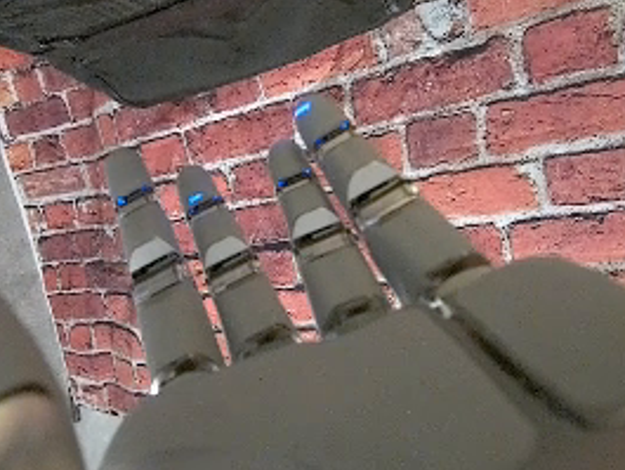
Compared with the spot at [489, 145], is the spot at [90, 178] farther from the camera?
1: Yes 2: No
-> 1
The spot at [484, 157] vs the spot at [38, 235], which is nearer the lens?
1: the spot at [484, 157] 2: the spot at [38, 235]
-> 1
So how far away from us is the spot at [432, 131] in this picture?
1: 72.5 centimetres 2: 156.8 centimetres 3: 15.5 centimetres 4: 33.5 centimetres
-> 1
